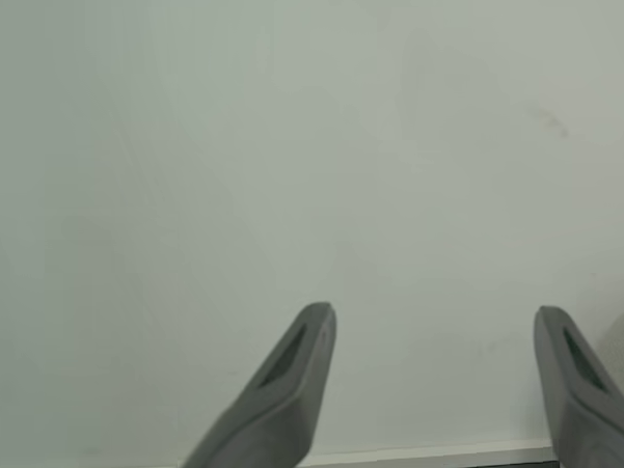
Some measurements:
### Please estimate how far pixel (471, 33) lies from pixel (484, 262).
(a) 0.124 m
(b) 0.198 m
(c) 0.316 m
b

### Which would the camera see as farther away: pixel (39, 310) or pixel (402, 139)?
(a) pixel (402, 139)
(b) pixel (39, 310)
b

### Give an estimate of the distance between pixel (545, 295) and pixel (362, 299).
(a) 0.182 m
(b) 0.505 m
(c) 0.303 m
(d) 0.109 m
a

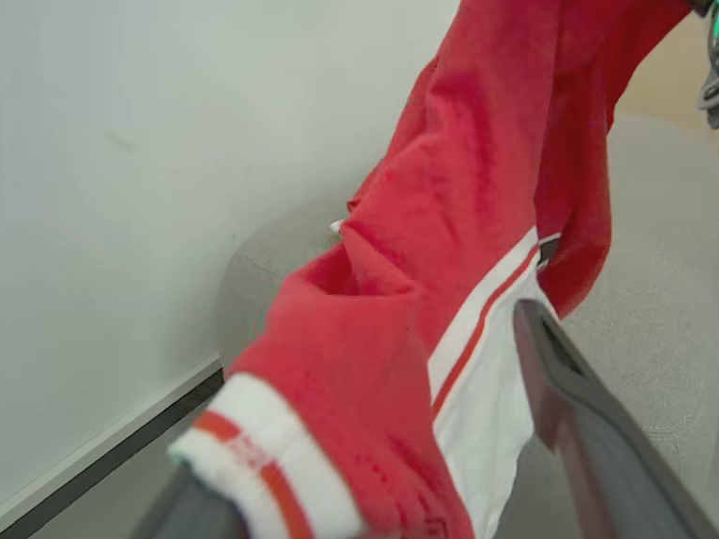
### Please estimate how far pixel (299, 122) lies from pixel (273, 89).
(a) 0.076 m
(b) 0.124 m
a

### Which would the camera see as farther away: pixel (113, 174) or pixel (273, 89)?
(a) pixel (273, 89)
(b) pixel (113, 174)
a

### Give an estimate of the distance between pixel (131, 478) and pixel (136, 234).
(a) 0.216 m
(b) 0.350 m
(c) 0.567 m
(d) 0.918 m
b

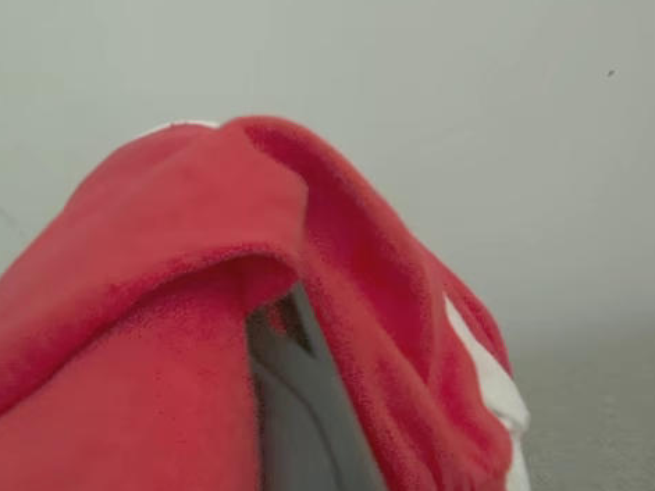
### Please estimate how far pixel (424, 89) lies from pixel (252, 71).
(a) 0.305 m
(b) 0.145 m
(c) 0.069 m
b

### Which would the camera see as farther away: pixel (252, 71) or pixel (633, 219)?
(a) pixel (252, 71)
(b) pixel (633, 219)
b

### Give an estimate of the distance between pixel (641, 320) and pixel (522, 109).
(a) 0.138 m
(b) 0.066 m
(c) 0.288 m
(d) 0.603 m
c

